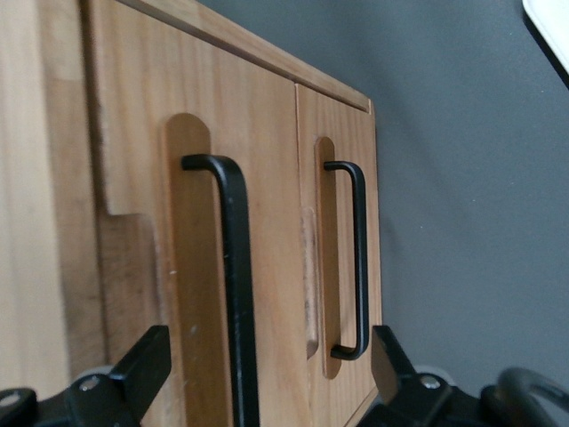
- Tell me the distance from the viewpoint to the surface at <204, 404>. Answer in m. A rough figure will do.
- 0.17 m
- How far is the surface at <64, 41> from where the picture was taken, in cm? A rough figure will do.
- 13 cm
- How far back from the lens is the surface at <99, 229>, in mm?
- 135 mm
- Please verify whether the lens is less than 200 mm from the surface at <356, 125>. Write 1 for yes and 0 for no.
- 0
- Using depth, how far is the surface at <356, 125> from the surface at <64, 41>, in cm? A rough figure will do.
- 26 cm
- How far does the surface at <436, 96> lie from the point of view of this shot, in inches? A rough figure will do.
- 14 in
